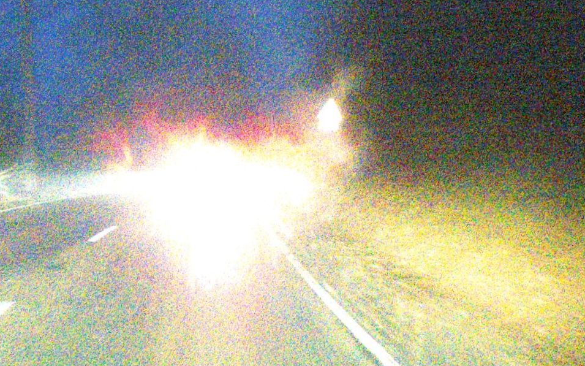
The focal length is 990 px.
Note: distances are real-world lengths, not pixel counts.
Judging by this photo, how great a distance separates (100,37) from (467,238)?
184 ft

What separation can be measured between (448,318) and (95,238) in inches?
430

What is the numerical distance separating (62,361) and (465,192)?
9.18 metres

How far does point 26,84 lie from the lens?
4764 cm

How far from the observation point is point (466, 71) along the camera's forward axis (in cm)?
2640

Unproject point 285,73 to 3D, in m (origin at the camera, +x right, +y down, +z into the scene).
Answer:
(-0.24, -3.66, 34.68)

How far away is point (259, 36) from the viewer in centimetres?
3471

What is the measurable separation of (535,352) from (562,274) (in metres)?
2.07

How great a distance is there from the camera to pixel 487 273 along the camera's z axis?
10865 millimetres

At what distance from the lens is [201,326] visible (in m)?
8.83

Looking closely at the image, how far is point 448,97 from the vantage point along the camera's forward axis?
28.9 metres

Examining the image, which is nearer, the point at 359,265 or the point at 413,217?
the point at 359,265

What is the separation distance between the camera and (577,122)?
1512 centimetres

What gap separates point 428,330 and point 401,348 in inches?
16.4

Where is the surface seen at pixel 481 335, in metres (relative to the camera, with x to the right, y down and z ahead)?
(1.51, 1.16, 8.16)

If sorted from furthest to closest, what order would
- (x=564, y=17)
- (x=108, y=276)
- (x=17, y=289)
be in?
(x=564, y=17), (x=108, y=276), (x=17, y=289)

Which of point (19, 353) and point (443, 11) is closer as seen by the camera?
point (19, 353)

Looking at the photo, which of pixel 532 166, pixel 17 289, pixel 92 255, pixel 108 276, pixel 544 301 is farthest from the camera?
pixel 92 255

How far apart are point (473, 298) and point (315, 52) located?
2484 cm

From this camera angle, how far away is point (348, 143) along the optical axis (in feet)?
114

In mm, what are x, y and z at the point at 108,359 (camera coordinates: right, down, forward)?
(-1410, 1287, 7502)

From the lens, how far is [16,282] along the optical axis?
11.8 meters
